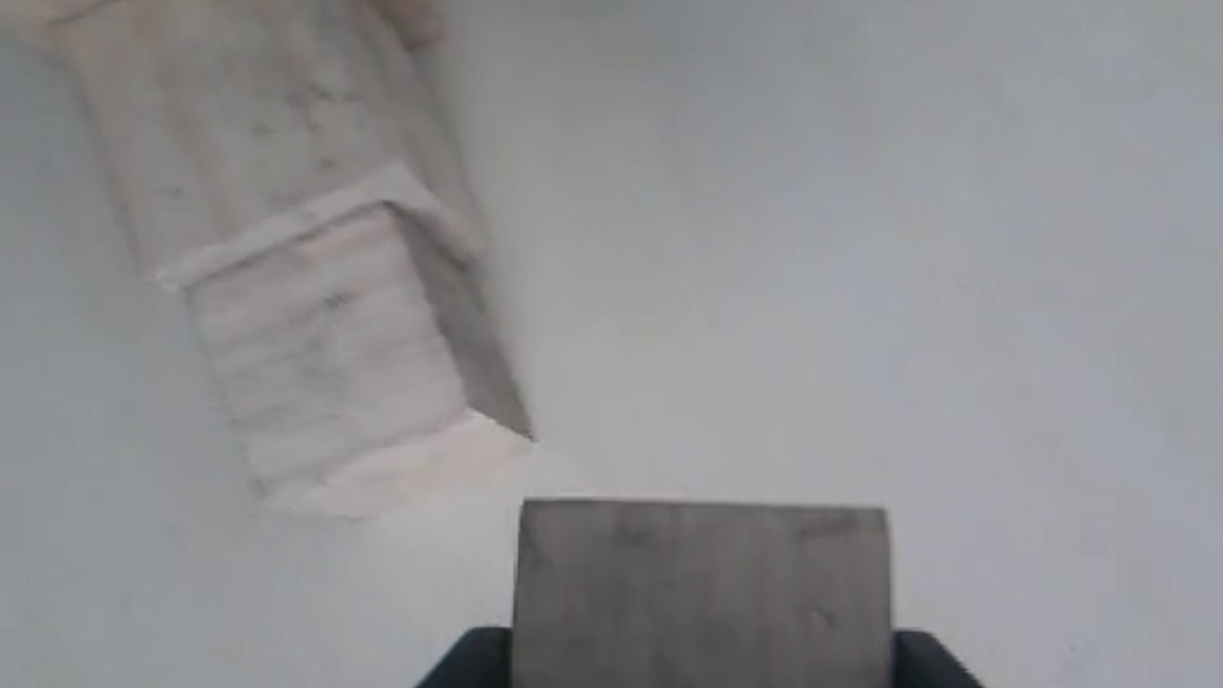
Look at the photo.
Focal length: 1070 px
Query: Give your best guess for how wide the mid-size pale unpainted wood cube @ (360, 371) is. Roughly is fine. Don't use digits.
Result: six centimetres
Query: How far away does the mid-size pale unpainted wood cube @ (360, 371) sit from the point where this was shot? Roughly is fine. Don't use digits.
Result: twenty-two centimetres
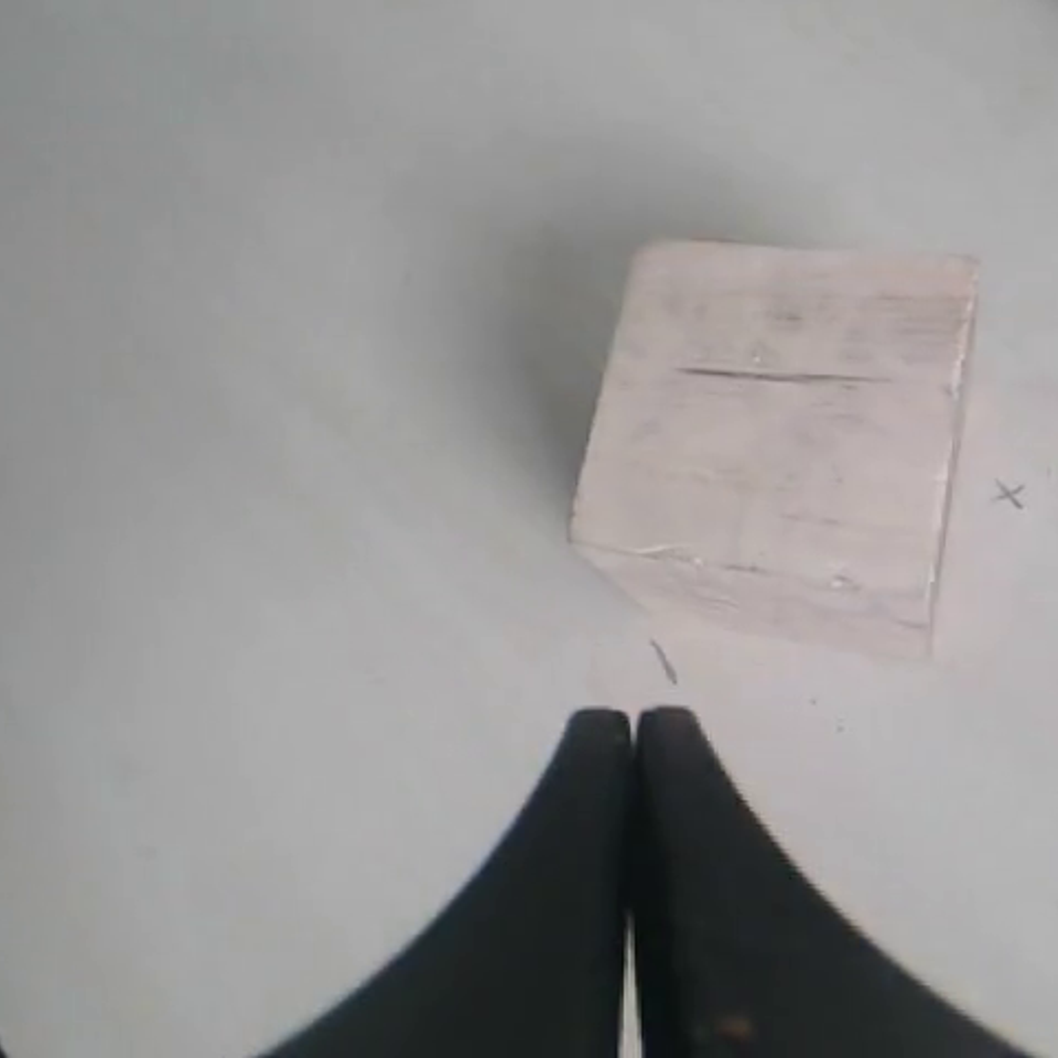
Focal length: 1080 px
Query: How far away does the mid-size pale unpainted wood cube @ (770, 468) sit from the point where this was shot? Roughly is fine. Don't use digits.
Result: twenty-three centimetres
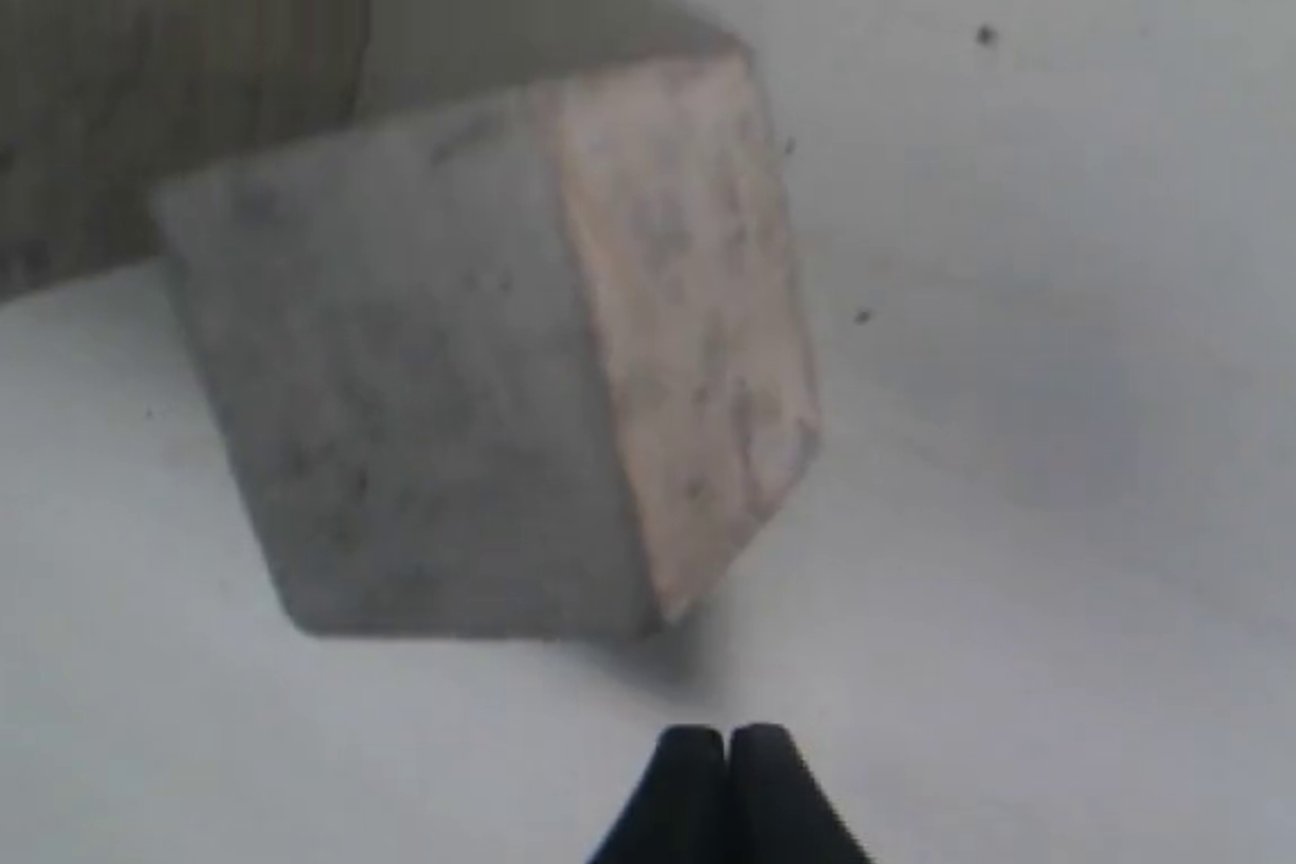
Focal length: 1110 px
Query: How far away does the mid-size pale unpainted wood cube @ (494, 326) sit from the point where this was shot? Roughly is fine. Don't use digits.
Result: eight centimetres
